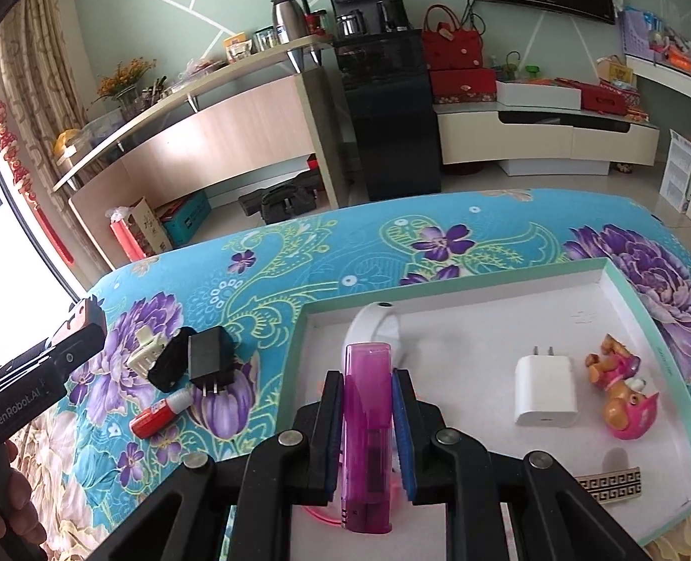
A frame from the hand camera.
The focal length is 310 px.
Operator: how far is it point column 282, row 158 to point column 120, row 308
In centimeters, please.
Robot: 114.7cm
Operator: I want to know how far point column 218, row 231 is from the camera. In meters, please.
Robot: 1.474m
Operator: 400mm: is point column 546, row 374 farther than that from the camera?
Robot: nope
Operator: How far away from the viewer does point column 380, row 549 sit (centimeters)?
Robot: 12.8cm
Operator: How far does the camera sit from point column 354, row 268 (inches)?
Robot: 12.5in
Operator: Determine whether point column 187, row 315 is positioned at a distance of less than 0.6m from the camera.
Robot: yep
